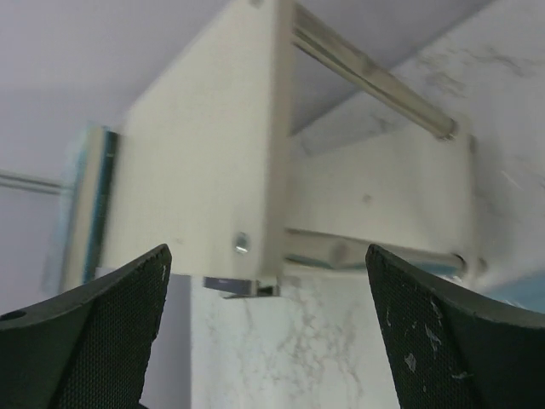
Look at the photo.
I'd like to know how much farther point x=406, y=216 is than point x=169, y=208 from where the camera is. (Unit: centimetres) Digits only.
Answer:
14.6
Estimate depth: point x=258, y=195. (Unit: centimetres) Digits only.
Answer:
17.5
From the camera's point of view, is point x=214, y=203 more than 30 centimetres away?
Answer:
No
